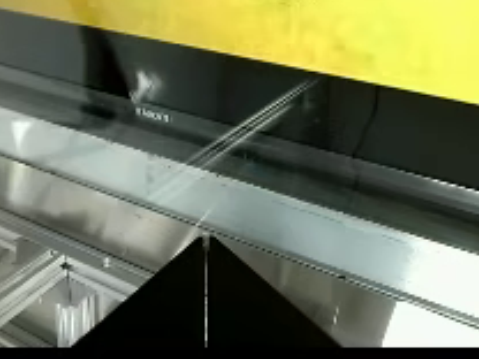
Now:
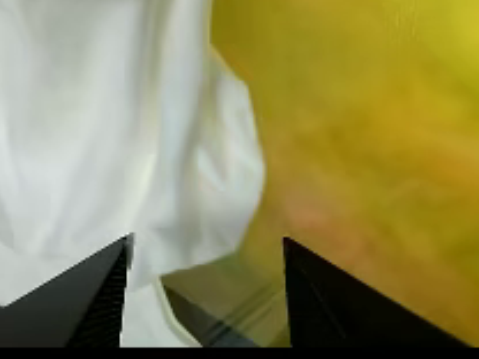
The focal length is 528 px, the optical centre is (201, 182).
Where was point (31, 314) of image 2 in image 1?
on the gripper
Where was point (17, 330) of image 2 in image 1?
on the gripper
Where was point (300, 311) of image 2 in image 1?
on the gripper
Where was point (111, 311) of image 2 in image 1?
on the gripper
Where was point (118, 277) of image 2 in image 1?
on the gripper
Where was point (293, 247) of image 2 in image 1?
on the gripper
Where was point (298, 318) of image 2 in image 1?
on the gripper
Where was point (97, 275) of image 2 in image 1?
on the gripper
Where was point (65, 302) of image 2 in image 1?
on the gripper
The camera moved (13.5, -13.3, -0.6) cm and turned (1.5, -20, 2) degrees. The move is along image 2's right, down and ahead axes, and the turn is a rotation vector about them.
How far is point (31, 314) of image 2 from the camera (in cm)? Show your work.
In image 1: it moves with the camera, so can't triangulate
Depth by eye ≈ 13.4 cm
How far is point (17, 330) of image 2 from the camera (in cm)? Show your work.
In image 1: it moves with the camera, so can't triangulate
Depth by eye ≈ 12.7 cm
